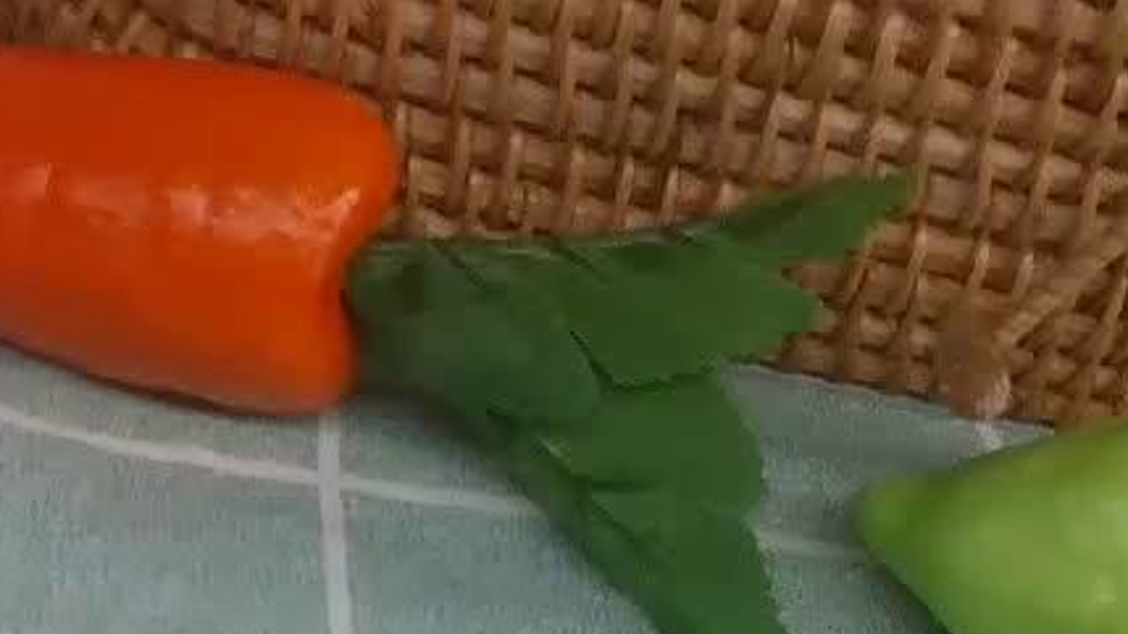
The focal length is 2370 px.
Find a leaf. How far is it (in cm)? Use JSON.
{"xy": [661, 443], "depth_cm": 28.3}
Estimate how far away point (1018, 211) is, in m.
0.292
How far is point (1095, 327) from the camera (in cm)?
30.5
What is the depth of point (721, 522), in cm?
28.5
